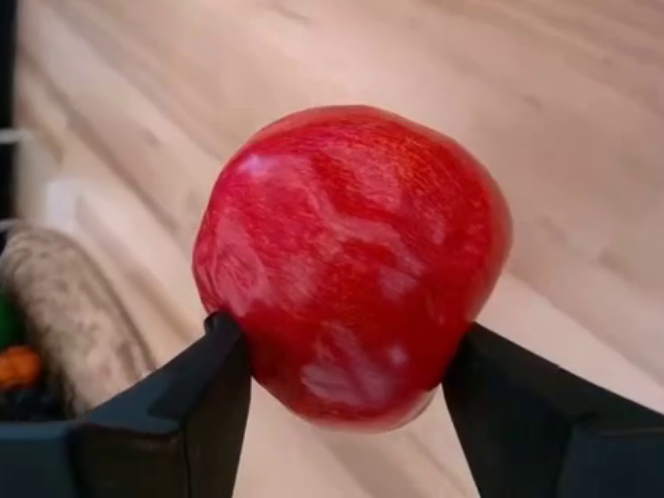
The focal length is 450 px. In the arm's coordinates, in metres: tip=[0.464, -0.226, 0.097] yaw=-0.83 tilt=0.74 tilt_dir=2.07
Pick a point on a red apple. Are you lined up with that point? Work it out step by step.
Red apple: at (352, 263)
Going straight down, the gripper lands at: (350, 328)
Error right in the image ~ 0.013 m
Error up in the image ~ 0.021 m
Image right, in the arm's axes = (cos(yaw), sin(yaw)) = (cos(-0.83), sin(-0.83)) = (0.675, -0.738)
Image up, in the arm's axes = (-sin(yaw), cos(yaw)) = (0.738, 0.675)
Move = error right * image right + error up * image up = 0.013 * (0.675, -0.738) + 0.021 * (0.738, 0.675) = (0.024, 0.005) m
Target = tip + move = (0.464, -0.226) + (0.024, 0.005) = (0.488, -0.221) m
Length of the move = sqrt(0.024**2 + 0.005**2) = 0.025 m
Lined up (within 0.02 m)? 0.025 >= 0.02, so no
